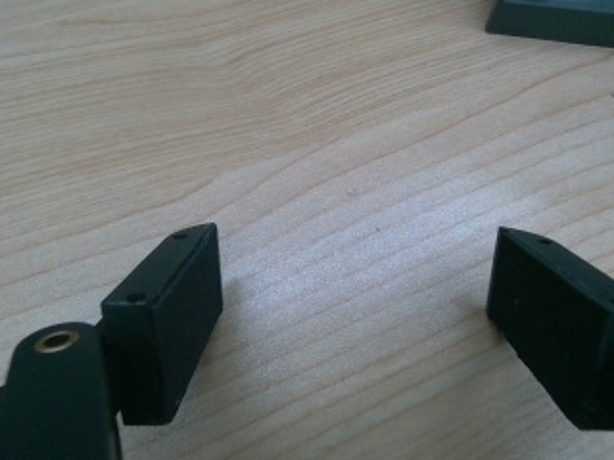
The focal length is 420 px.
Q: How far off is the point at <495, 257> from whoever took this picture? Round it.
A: 3 inches
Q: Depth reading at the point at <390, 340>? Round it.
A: 4 inches
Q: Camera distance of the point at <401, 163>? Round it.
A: 5 inches
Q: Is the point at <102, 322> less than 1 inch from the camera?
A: Nope
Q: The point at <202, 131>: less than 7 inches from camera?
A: Yep
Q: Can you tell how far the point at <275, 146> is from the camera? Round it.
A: 5 inches
